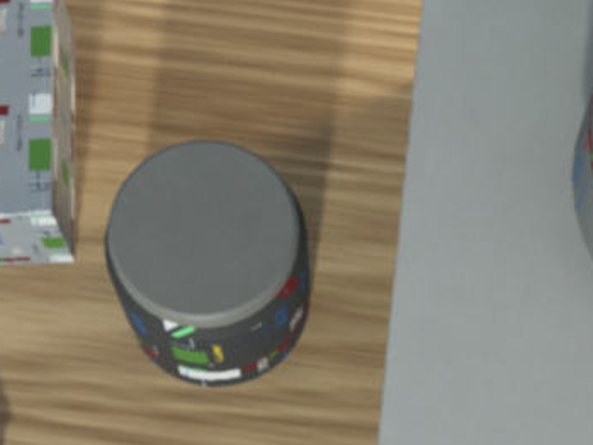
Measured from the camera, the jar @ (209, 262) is 30 inches away.
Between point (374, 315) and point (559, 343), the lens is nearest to point (559, 343).
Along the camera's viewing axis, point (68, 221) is 34 inches out.
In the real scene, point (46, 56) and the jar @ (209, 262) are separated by 6 inches, point to point.
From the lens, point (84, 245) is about 34 inches away.
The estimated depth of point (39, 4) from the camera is 33 inches.
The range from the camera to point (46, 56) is 32 inches.
